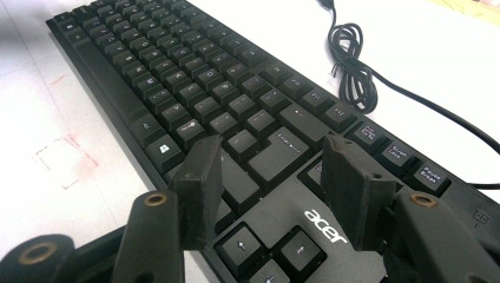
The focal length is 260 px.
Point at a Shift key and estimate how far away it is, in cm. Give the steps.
Location: (280, 159)
Edge pixels: (266, 148), (291, 173)
Apparent span = √((291 - 266)² + (173 - 148)²) = 35 px
Real span ≈ 2.0 cm
Depth = focal length × real span / apparent span = 260 × 2.0 / 35 = 14.9 cm
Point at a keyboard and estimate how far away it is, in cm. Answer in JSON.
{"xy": [186, 84], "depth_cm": 18.6}
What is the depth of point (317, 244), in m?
0.119
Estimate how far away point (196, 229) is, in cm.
7.5
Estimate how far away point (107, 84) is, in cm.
19.0
